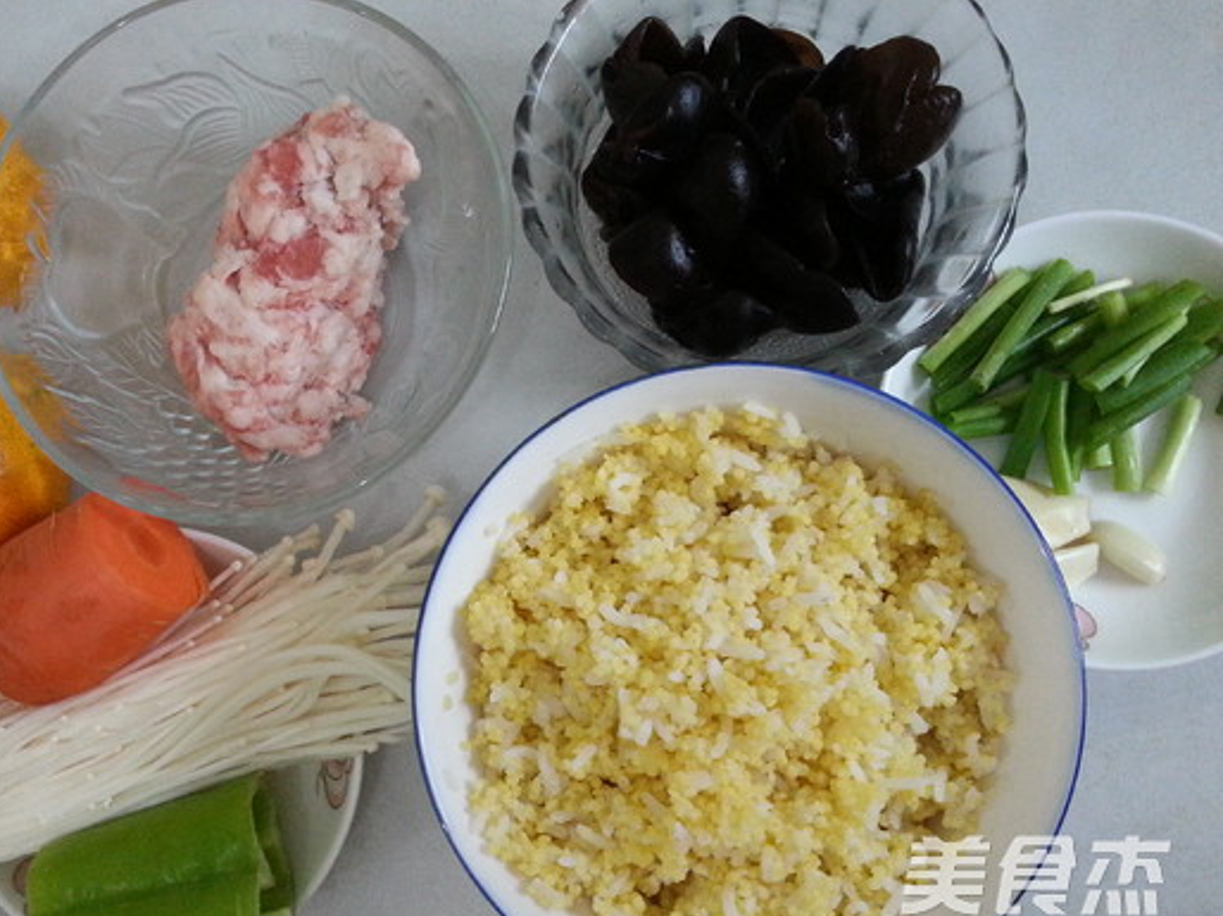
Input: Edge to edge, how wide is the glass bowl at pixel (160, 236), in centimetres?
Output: 14.1cm
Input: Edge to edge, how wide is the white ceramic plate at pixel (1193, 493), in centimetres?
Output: 12.3cm
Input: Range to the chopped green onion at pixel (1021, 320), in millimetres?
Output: 484mm
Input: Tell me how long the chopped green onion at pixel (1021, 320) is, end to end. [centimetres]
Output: 3.9cm
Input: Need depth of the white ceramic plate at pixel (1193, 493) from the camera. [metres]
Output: 0.495m
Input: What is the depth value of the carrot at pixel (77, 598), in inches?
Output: 18.6in
